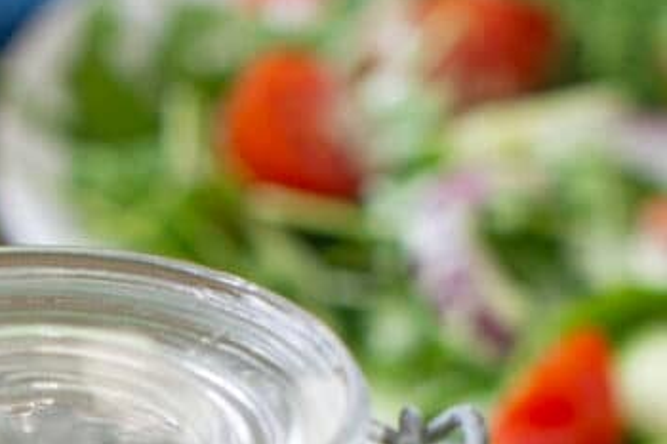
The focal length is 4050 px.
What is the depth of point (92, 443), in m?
0.426
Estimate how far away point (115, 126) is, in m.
0.831
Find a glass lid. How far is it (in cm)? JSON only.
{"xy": [37, 431], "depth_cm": 42.9}
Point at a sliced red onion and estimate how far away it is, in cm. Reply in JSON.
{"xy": [460, 262], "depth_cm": 75.8}
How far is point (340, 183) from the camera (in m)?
0.817
